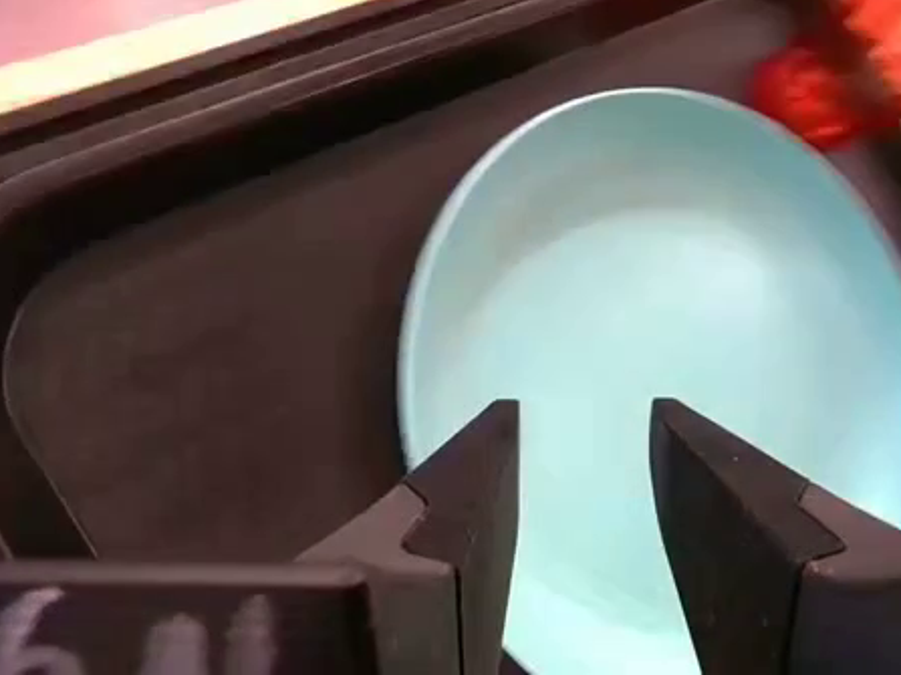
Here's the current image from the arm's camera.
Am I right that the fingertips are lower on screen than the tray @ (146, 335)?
Yes.
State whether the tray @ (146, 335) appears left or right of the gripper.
Left, I think.
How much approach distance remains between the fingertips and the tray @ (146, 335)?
About 10 centimetres, forward only.
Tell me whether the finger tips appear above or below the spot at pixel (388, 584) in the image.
In the image, the finger tips are above the spot at pixel (388, 584).
